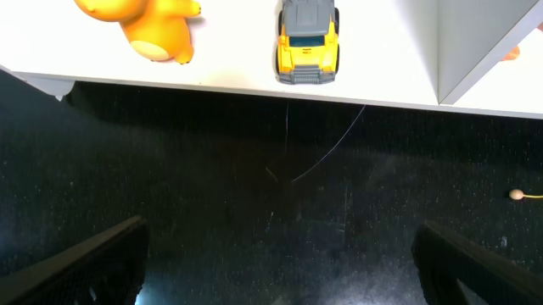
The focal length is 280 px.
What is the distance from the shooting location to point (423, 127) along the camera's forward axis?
354 mm

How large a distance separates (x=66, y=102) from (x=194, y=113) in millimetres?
227

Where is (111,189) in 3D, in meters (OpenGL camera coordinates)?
(-0.220, -0.052, -0.390)

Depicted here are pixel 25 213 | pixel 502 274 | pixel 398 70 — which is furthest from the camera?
pixel 25 213

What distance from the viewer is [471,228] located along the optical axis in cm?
31.1

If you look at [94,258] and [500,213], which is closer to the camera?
[94,258]

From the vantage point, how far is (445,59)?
264mm

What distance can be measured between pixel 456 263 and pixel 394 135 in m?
0.310

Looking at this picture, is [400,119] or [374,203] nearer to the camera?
[374,203]

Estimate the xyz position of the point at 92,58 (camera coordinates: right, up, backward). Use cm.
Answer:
(-22.1, 12.1, -34.6)

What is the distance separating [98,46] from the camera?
0.350 metres

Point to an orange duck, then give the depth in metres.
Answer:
(149, 24), 0.261 metres

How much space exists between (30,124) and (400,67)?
55.0 cm

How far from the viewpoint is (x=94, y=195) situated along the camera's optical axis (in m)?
0.391

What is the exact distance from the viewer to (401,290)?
0.988 feet

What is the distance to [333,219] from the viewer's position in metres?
0.336

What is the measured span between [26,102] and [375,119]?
56.2 centimetres

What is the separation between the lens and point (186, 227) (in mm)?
358
